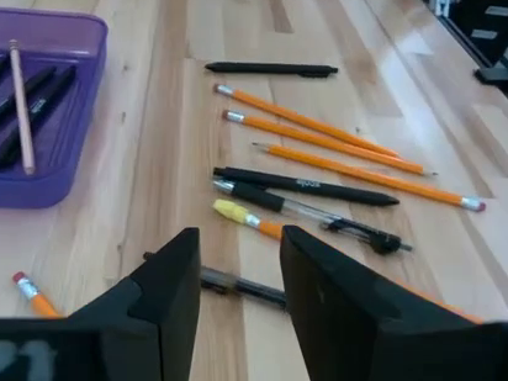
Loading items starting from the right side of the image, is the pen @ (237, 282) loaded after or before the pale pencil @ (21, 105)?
Before
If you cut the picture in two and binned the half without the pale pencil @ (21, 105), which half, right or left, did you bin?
Right
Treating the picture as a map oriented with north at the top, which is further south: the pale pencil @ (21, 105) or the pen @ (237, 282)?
The pen
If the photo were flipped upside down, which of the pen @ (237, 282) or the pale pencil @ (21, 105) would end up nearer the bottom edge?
The pale pencil
